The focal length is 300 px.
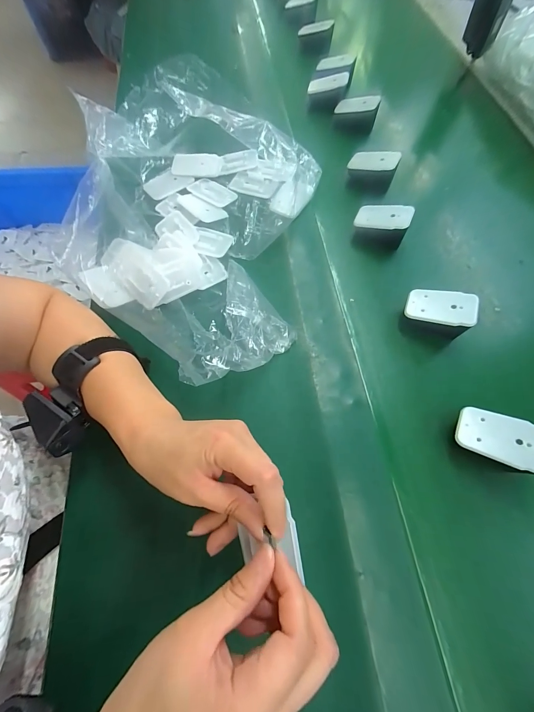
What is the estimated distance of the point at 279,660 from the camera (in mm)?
146

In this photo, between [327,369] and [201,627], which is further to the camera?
[327,369]

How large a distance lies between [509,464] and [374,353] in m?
0.153

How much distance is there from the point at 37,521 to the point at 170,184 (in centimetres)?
43.4

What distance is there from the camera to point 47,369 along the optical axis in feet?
0.860

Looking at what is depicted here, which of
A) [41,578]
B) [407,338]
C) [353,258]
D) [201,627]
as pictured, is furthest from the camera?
[353,258]

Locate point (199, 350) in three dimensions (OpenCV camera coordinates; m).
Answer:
(-0.069, -0.006, 0.307)

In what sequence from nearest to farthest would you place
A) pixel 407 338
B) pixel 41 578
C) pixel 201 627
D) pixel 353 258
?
pixel 201 627
pixel 41 578
pixel 407 338
pixel 353 258

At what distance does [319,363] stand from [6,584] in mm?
293

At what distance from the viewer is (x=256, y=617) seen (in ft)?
0.618

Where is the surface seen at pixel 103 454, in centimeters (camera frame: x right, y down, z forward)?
(-15.4, 9.3, 28.7)

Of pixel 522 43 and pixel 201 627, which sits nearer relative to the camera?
pixel 201 627

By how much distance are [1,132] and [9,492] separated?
2216mm

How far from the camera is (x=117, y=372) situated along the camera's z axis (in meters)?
0.262

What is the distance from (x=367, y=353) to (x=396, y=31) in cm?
90.7

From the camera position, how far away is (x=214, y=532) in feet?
0.716

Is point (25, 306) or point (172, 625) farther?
point (25, 306)

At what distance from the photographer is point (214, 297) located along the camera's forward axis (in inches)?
14.43

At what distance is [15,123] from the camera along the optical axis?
1593 mm

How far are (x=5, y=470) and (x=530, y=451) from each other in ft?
1.304

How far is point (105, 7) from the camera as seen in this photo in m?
0.906

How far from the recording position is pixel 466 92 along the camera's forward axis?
1.802 ft

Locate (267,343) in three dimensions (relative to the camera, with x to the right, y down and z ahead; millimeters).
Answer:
(0, -14, 337)
